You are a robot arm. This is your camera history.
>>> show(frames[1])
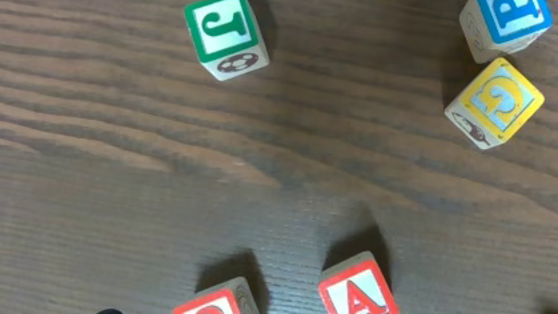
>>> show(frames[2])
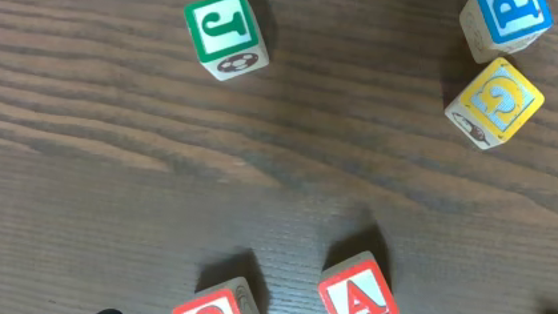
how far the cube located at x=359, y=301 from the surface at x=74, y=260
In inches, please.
6.2 inches
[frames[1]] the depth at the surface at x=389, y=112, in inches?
9.0 inches
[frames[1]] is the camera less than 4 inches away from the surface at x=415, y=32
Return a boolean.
false
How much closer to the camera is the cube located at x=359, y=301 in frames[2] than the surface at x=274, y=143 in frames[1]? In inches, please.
1.7 inches
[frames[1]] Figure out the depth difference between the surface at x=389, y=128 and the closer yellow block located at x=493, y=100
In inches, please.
1.4 inches
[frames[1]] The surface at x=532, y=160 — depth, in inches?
8.4 inches
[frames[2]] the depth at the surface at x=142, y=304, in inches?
9.4 inches
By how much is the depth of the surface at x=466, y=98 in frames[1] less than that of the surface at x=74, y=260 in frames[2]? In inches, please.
2.1 inches
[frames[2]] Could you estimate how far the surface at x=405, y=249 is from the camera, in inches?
8.7 inches
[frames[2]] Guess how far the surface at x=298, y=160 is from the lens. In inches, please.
9.2 inches
